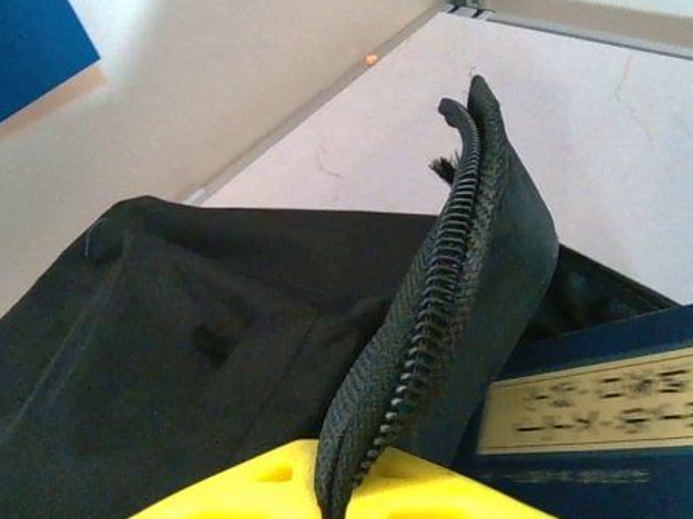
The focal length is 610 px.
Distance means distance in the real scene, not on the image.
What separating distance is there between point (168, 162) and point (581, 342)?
0.387m

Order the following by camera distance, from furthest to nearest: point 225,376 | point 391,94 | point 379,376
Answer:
point 391,94, point 225,376, point 379,376

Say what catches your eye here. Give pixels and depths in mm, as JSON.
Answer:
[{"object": "pale label", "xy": [621, 407], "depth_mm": 196}]

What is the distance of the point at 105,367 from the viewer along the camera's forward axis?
1.030ft

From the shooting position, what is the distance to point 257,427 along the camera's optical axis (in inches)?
11.37

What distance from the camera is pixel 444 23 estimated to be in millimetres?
605

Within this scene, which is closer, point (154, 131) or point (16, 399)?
point (16, 399)

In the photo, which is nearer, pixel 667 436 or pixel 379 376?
pixel 379 376

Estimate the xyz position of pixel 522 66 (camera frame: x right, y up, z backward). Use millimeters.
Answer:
(152, 167, -525)

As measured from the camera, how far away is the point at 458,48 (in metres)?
0.568

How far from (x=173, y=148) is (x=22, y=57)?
0.140 metres

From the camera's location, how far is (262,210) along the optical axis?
0.389 m

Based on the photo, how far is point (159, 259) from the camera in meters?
0.352

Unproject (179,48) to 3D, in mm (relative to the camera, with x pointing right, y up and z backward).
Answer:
(-133, 168, -474)

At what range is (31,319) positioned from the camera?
1.170 feet

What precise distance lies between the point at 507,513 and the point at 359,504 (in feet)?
0.055

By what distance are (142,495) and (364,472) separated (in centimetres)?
23.8

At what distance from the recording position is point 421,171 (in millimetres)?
464
